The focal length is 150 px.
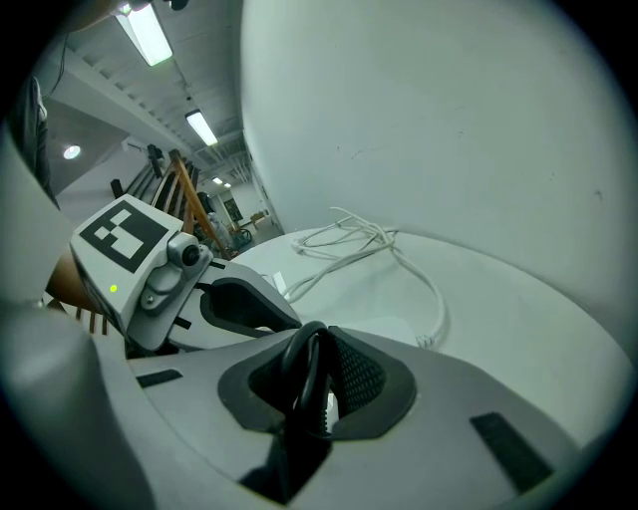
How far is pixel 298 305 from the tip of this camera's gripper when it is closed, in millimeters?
126

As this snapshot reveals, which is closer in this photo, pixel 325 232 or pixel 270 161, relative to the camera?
pixel 325 232

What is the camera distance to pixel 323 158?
47.5 centimetres

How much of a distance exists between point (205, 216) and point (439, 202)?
2978 mm

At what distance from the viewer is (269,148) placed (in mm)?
1077

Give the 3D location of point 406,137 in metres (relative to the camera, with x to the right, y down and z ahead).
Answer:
(0.152, -0.201, 0.200)

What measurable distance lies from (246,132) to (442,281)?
9.466 ft

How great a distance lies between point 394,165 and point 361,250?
0.184 meters

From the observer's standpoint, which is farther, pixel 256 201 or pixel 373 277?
pixel 256 201

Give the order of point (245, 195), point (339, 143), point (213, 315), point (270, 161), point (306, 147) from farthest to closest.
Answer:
point (245, 195)
point (270, 161)
point (306, 147)
point (339, 143)
point (213, 315)

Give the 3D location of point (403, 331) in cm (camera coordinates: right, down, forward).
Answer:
(8.9, 8.2, 13.6)

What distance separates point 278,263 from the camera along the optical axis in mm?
372

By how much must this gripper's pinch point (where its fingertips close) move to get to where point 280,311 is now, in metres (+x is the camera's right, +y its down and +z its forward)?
(-0.028, 0.000, 0.025)

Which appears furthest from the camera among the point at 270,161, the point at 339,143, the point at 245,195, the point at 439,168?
the point at 245,195

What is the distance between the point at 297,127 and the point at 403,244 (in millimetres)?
617

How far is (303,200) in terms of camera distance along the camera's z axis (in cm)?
90.2

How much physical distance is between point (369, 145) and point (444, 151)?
6.59 inches

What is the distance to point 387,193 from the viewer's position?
0.308m

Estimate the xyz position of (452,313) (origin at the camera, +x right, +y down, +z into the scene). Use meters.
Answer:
(0.145, 0.065, 0.125)

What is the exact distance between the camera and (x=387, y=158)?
26.0cm

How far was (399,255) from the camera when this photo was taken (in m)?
0.234

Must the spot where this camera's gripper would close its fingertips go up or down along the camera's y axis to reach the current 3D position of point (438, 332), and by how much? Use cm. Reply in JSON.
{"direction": "down", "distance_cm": 2.6}

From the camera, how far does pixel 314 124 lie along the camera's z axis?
0.405 m

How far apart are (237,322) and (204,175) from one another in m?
4.589

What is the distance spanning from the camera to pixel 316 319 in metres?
0.192

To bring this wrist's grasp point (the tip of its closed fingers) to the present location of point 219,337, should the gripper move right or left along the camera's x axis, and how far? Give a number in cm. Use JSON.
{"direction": "left", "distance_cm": 6.4}
